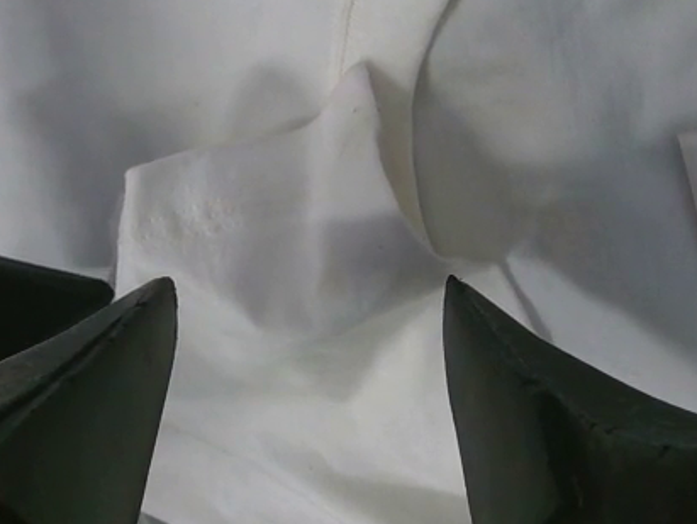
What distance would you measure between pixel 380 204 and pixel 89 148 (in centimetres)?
14.6

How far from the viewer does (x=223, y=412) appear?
27.0 centimetres

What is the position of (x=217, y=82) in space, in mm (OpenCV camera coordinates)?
(-38, -52, 189)

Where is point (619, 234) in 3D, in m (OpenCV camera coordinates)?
(0.058, -0.006, 0.143)

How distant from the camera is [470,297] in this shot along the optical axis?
13.1cm

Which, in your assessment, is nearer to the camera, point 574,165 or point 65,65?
point 574,165

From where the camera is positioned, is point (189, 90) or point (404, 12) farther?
point (189, 90)

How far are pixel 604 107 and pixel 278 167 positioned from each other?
72 mm

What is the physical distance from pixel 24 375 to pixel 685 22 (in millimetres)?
123

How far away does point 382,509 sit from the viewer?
0.784ft

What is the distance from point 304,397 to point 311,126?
111mm

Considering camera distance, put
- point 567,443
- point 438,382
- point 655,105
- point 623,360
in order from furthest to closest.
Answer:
point 438,382
point 623,360
point 655,105
point 567,443

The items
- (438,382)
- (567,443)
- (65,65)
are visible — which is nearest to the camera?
(567,443)

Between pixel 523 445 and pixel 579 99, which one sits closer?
pixel 523 445

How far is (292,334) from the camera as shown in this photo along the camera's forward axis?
0.519 ft

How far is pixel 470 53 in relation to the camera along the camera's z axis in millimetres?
143

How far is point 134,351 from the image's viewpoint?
0.395ft

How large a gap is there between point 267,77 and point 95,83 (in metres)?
0.079

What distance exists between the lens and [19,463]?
0.255 feet

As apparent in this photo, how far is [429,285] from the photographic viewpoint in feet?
0.499

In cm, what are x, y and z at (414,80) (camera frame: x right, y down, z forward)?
(1.5, -4.2, 15.3)

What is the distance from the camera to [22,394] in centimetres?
8.4
